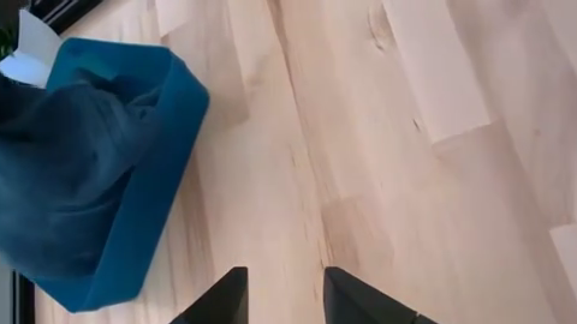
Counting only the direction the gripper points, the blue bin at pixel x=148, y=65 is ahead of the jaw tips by 31.1cm.
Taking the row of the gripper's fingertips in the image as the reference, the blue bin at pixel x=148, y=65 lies above it.
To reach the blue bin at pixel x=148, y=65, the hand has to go left.
